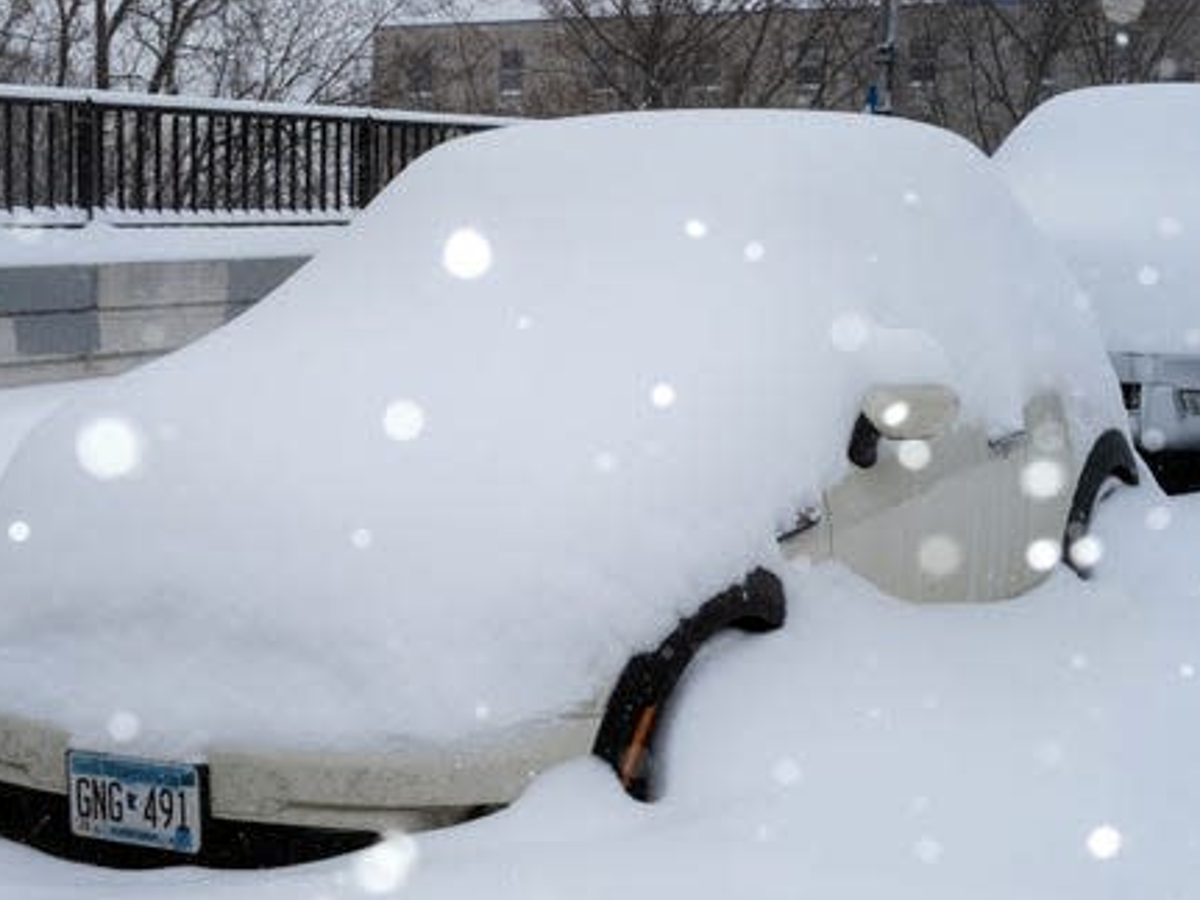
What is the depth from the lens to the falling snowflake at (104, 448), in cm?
356.8
